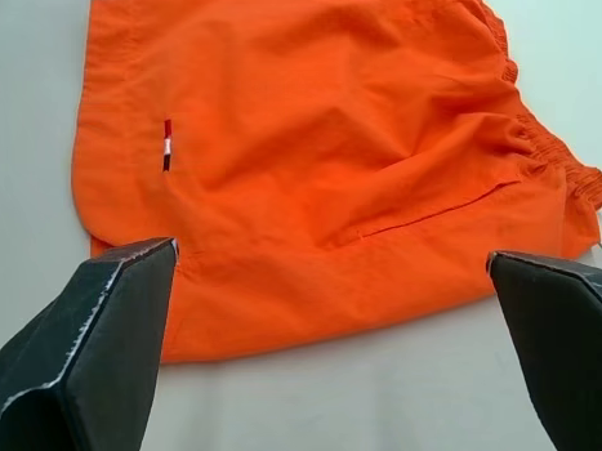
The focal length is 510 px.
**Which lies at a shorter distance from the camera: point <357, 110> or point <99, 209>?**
Point <99, 209>.

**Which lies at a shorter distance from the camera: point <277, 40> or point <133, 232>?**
Point <133, 232>.

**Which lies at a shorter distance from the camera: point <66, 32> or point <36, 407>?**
Point <36, 407>.

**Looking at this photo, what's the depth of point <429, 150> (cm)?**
~29 cm.

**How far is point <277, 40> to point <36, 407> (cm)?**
~30 cm.

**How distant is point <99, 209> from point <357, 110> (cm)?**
~15 cm.

